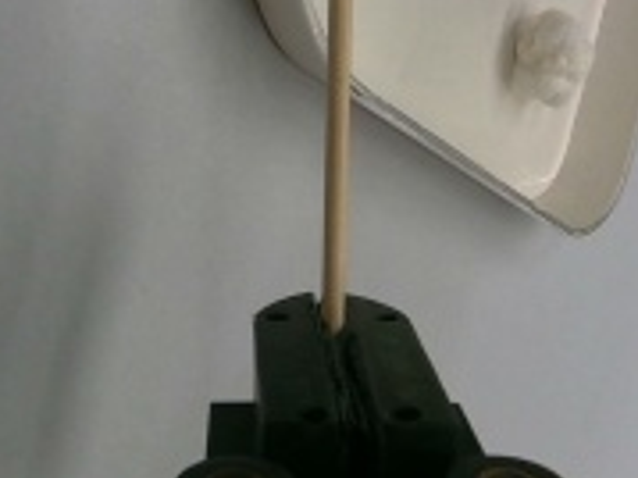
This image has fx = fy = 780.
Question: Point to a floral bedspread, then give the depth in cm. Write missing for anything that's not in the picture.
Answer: missing

Question: The point at 226,276 is how far from the camera?
Answer: About 14.7 centimetres.

Question: When you look at this photo, can you tell me which of the two, the point at 62,422 or the tray at 597,176, is positioned farther away from the camera that took it? Write missing for anything that's not in the picture.
Answer: The tray at 597,176.

